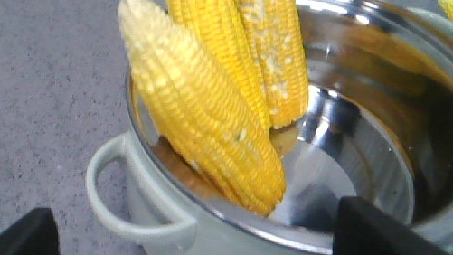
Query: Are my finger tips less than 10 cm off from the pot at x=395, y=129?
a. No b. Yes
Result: a.
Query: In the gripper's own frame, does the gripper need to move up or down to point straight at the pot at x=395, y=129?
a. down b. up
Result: a.
